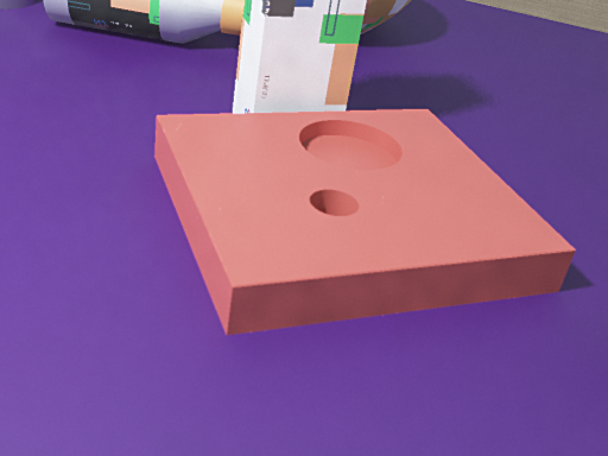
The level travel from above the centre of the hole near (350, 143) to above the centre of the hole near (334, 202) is 2 inches.
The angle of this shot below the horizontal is 33°.
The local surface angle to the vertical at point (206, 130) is 90°.
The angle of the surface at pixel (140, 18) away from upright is 16°.
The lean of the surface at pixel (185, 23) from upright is 13°.
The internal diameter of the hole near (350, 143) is 2 inches.
